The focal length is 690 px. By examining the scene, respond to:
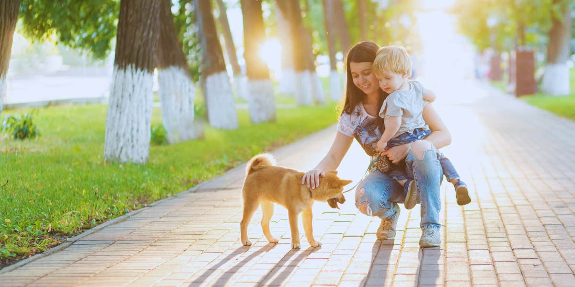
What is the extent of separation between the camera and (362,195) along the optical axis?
5590 mm

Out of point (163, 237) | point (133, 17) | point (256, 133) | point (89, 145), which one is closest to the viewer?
point (163, 237)

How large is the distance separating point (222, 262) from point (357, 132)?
154cm

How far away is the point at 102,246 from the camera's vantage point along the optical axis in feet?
19.7

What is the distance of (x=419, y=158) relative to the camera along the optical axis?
5391 millimetres

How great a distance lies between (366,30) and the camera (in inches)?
1390

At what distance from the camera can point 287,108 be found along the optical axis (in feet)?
89.4

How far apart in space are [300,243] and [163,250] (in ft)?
3.75

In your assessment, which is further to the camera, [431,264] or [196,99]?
[196,99]

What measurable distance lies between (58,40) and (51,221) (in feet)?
34.0

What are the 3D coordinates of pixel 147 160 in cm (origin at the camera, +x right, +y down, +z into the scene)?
(-222, 27, 1097)

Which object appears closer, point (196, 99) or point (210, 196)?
point (210, 196)

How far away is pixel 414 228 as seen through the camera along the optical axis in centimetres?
629

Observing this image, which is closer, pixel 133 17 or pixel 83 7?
pixel 133 17

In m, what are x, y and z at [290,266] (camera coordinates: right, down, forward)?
(0.02, 0.90, 5.07)

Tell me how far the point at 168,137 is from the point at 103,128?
3.67 metres

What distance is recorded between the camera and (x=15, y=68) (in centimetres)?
3781

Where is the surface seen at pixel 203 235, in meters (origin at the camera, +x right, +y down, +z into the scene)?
(-0.77, 0.84, 6.33)

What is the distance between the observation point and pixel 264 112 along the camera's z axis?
63.0 feet

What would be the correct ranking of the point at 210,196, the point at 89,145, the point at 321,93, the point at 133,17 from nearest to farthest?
1. the point at 210,196
2. the point at 133,17
3. the point at 89,145
4. the point at 321,93

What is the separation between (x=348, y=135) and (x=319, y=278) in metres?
1.48

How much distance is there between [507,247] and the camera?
17.8ft

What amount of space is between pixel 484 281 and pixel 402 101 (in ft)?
4.75
